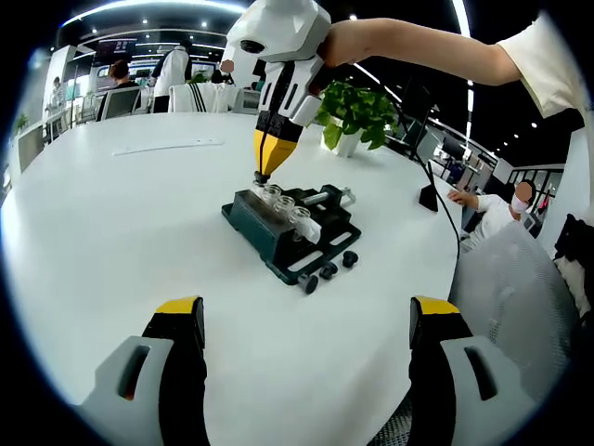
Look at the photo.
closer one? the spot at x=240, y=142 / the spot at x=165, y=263 the spot at x=165, y=263
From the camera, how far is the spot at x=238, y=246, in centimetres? 19.9cm
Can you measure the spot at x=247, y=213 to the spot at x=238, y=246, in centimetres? 3.8cm
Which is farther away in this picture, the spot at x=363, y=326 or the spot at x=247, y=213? the spot at x=247, y=213
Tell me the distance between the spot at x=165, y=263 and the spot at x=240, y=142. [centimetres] 44.5cm
